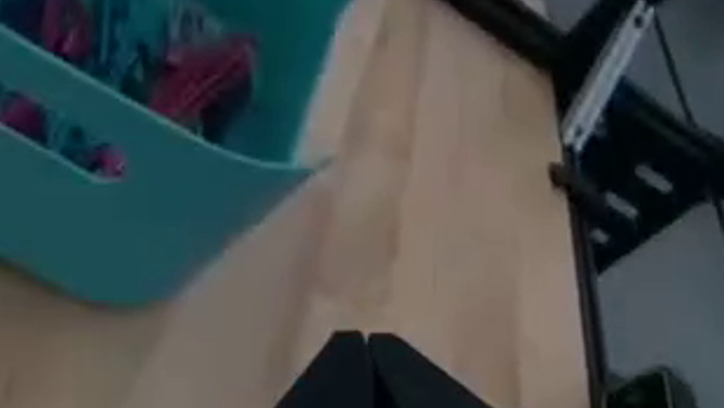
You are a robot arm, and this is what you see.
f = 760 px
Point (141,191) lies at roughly 25.6 centimeters from the camera.
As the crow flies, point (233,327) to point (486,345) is 17.4 centimeters.
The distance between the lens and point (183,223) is 27.1 centimeters.
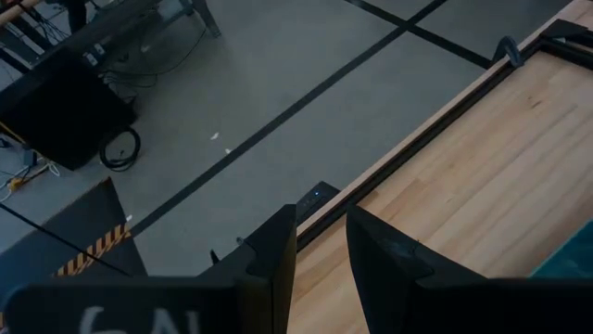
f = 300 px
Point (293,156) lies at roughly 173.1 centimeters from the camera.
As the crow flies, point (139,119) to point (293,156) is 133.7 centimeters.
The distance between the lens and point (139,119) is 227.4 centimeters.
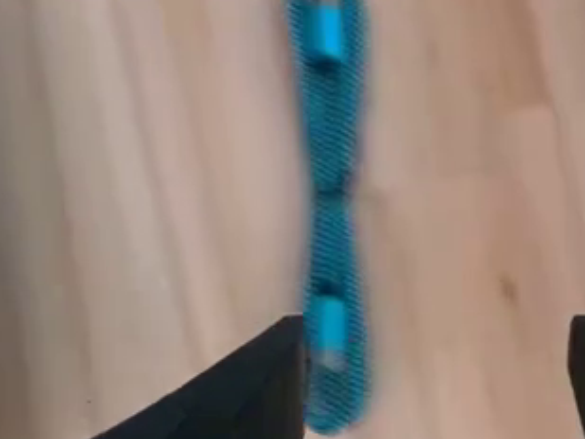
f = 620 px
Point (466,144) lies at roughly 22.3 centimeters from the camera.
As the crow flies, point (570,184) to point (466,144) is 4.2 centimeters.
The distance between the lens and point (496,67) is 22.2 centimeters.
